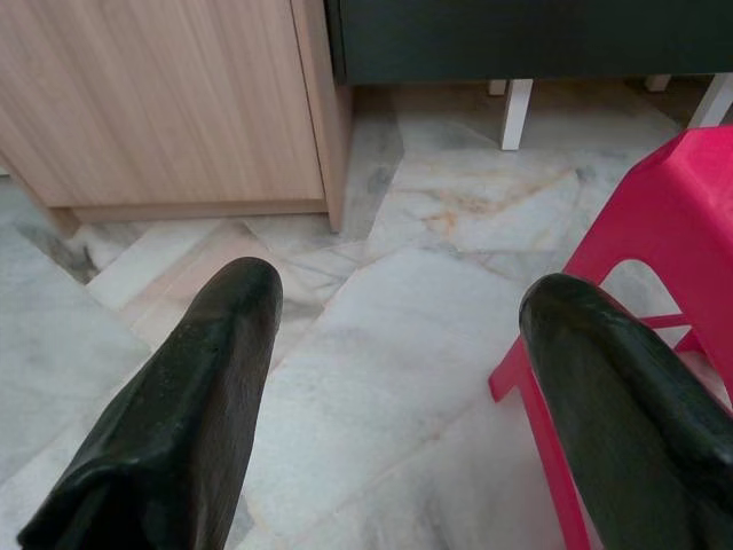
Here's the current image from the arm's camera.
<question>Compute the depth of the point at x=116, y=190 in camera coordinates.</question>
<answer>85.2cm</answer>
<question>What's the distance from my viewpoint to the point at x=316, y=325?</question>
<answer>78.6cm</answer>
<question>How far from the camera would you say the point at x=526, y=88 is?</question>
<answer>93.1cm</answer>
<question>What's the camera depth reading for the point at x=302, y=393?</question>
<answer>71.0cm</answer>
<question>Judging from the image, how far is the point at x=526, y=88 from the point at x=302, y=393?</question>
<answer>73.2cm</answer>
